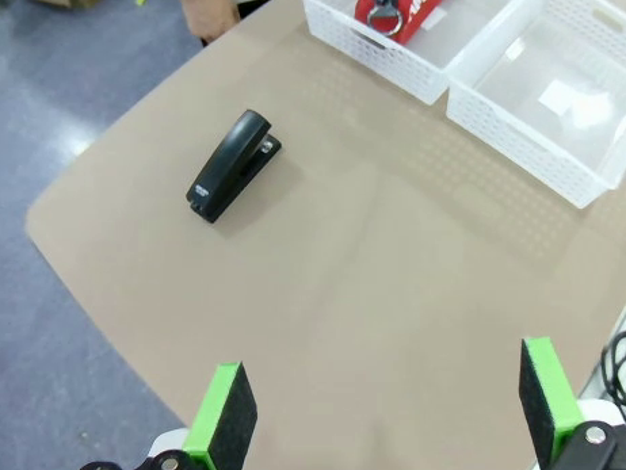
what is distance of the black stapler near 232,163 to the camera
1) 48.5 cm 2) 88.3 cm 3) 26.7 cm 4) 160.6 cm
1

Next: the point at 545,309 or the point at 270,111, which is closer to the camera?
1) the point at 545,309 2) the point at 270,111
1

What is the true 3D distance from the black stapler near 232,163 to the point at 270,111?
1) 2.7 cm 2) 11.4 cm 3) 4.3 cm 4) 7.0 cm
2

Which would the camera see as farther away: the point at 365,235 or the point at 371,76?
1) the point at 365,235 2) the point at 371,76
2

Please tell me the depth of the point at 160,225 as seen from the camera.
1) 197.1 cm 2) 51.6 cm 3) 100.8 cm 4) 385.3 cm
2

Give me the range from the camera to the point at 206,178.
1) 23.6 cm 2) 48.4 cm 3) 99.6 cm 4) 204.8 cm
2

